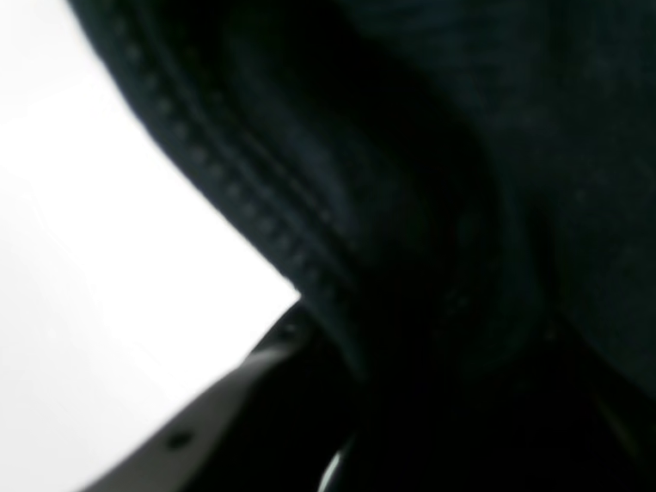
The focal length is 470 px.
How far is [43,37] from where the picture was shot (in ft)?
0.538

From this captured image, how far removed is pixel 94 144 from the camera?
16.8cm

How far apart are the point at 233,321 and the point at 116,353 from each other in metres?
0.053

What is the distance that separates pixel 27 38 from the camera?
0.548ft

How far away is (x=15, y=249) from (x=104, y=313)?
4.1 cm

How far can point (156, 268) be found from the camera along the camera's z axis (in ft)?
0.565

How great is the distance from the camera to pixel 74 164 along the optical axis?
174 mm

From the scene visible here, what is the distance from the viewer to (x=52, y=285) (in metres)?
0.195

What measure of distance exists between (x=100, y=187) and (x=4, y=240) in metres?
0.054

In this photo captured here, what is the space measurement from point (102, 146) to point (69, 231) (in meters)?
0.036

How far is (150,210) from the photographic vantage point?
16.7 cm

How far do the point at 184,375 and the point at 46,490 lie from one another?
104mm

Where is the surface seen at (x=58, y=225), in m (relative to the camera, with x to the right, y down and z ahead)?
(-0.091, -0.006, 0.185)

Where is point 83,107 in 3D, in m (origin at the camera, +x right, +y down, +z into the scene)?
(-0.074, -0.043, 0.165)

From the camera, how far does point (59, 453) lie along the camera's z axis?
0.220 meters

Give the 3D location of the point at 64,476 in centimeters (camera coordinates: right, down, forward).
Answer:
(-11.1, 10.0, 22.2)

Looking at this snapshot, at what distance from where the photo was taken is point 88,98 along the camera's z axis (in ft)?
0.537

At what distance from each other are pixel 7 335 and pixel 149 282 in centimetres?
8.1
